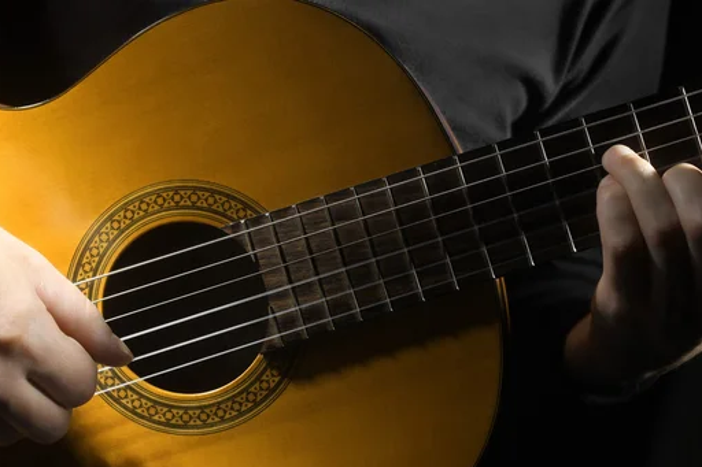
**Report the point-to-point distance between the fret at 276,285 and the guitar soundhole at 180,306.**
7.2 cm

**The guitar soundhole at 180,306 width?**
8.7 cm

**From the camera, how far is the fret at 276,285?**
52.6 cm

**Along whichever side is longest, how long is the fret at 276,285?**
6.2 cm

